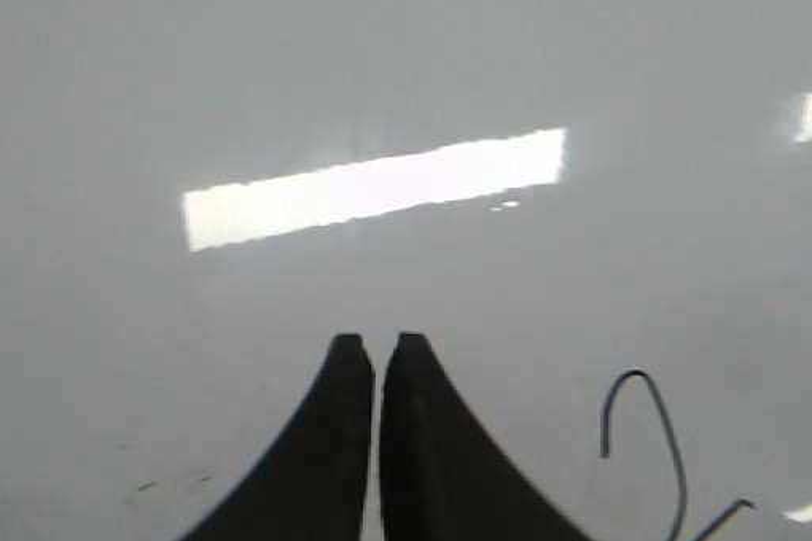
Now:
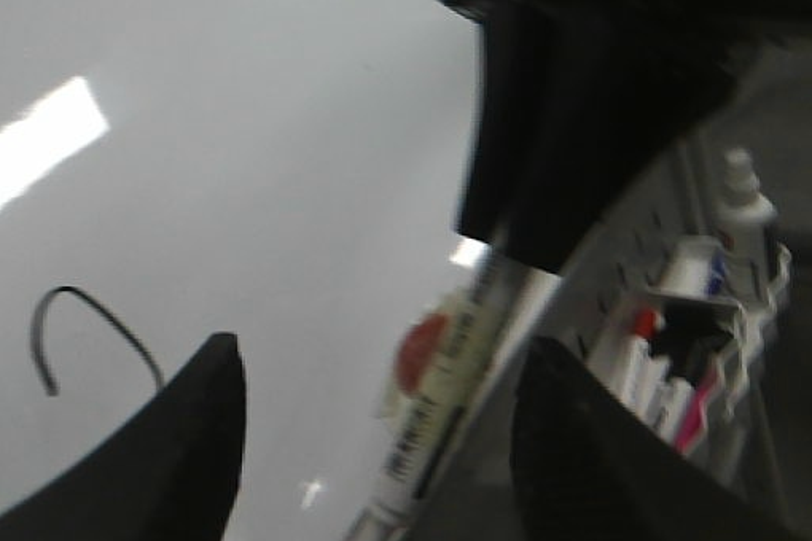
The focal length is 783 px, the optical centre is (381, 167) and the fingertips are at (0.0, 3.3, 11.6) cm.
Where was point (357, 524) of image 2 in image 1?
out of view
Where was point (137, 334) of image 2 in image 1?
[679, 451]
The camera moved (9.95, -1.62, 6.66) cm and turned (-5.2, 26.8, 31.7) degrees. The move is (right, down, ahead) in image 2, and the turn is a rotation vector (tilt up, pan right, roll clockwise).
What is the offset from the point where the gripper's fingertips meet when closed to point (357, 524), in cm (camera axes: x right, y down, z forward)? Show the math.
Same point in image 1: out of view, so can't triangulate
Depth: about 29.4 cm
Right of the camera = (x - centre x) * depth / focal length = (357 - 381) * 29.4 / 783 = -0.9 cm
Down from the camera = (y - centre y) * depth / focal length = (524 - 167) * 29.4 / 783 = 13.4 cm
Offset = (right, down, depth) - fingertips = (-0.9, 13.4, 29.4) - (0.0, 3.3, 11.6) = (-0.9, 10.1, 17.8) cm
Would the fingertips close on that exact spot? no
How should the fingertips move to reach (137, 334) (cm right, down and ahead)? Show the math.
Same point in image 1: (679, 451)
Lens distortion: small
With the camera's turn undone = (679, 451) rotated by (5.2, -26.8, -31.7) degrees = (388, 271)
Disparity in x = 388 - 137 = 251 px
Pixels from centre = 388 - 381 = 7 px
Depth = (focal length * move right - pixels from centre * move ahead) / disparity = (783 * 9.95 - 7 * 6.66) / 251 = (7790.85 - 46.62) / 251 = 7744.23 / 251 = 30.9 cm
Right of the camera = (x - centre x) * depth / focal length = (137 - 381) * 30.9 / 783 = -9.6 cm
Down from the camera = (y - centre y) * depth / focal length = (334 - 167) * 30.9 / 783 = 6.6 cm
Offset = (right, down, depth) - fingertips = (-9.6, 6.6, 30.9) - (0.0, 3.3, 11.6) = (-9.6, 3.3, 19.3) cm
Would the fingertips close on that exact spot? no
